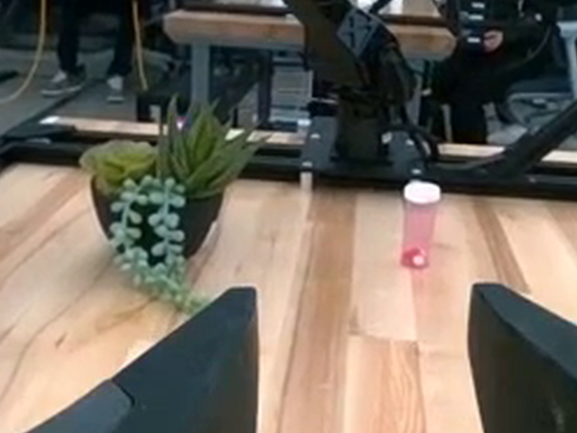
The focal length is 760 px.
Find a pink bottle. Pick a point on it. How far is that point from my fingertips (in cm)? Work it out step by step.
Where the fingertips would meet: at (373, 321), depth ~ 11.0 cm
Pink bottle: at (424, 194), depth ~ 58.6 cm
Ahead = object depth - fingertip depth = 58.6 - 11.0 = 47.6 cm
Right of the fingertips ~ 8.4 cm
Down from the fingertips ~ -1.5 cm
Straight-line distance = sqrt(ahead**2 + right**2 + down**2) = sqrt(47.6**2 + 8.4**2 + (-1.5)**2) = 48.4 cm
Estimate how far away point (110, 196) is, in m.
0.55
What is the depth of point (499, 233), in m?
0.66
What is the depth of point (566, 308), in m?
0.53
